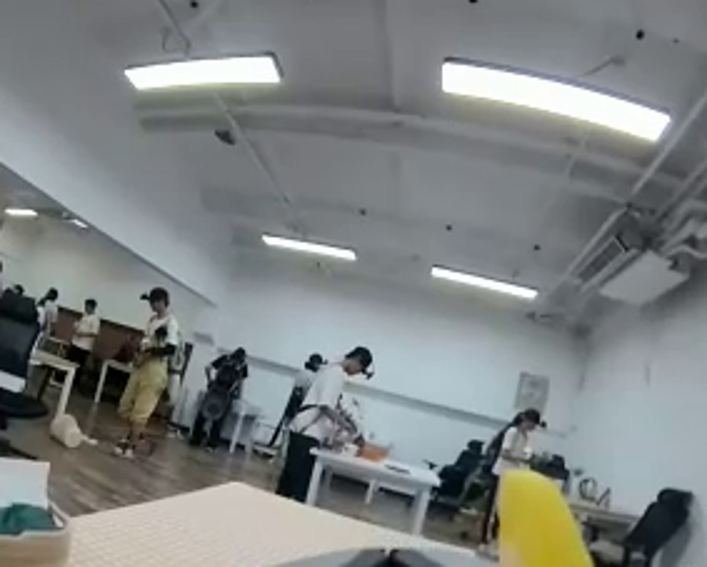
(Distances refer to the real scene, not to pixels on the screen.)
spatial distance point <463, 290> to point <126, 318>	5.2 meters
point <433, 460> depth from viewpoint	4.7 meters
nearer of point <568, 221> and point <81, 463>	point <81, 463>
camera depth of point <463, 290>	5.3 meters
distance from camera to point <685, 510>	1.8 meters
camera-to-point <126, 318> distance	5.6 meters
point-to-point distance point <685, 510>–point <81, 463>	4.8 meters
